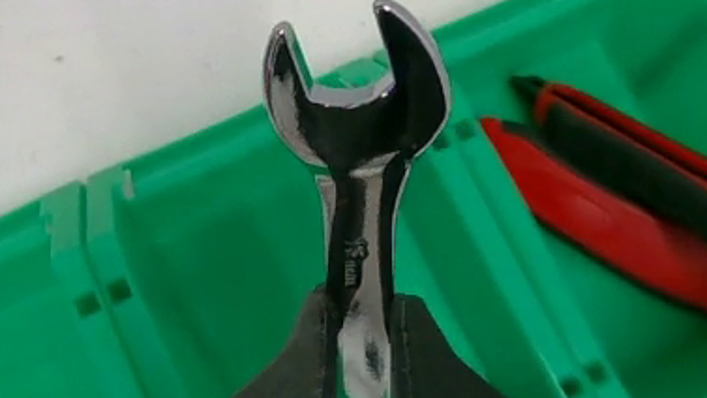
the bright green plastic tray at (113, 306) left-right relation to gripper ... Left
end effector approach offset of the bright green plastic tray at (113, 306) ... 4.1 cm
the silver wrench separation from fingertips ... 4.7 cm
